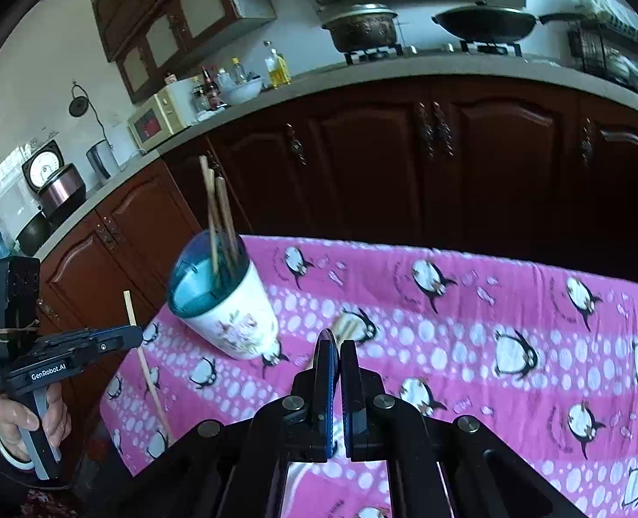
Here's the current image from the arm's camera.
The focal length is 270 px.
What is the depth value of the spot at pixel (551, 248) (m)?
0.59
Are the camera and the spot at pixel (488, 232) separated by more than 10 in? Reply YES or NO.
YES
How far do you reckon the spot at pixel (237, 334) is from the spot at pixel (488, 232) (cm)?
74
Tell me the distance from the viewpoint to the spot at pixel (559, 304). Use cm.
20
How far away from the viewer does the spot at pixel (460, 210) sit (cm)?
69
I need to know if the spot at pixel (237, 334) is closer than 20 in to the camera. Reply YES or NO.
YES
